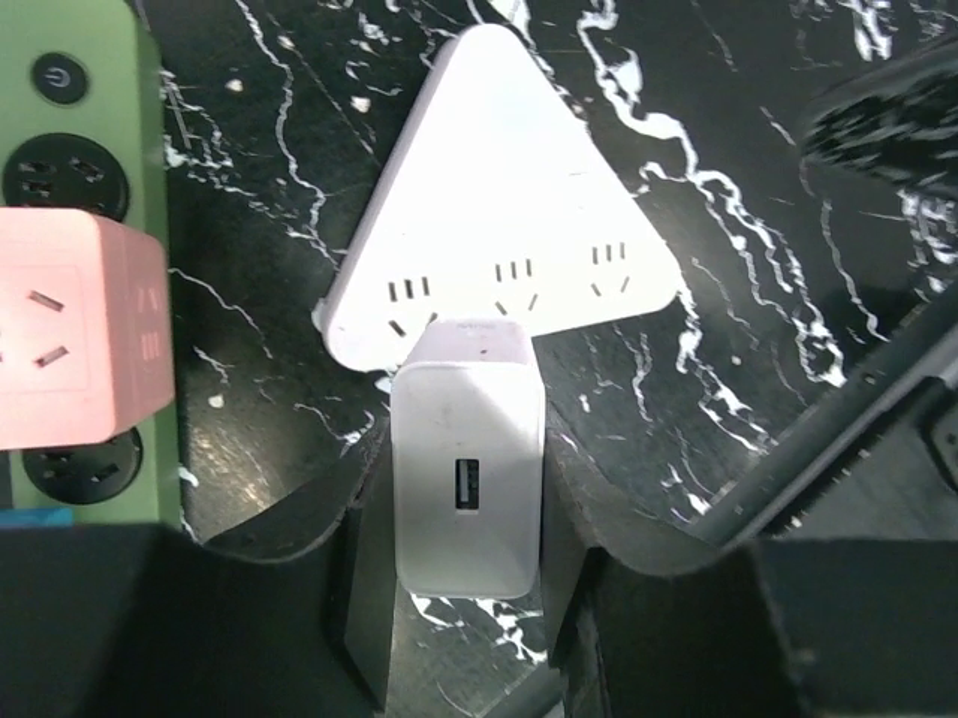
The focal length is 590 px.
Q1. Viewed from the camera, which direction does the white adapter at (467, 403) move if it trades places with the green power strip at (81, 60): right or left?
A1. left

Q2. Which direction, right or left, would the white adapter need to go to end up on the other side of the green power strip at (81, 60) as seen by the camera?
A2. left

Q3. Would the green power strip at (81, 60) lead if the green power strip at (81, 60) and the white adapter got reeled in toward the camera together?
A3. no

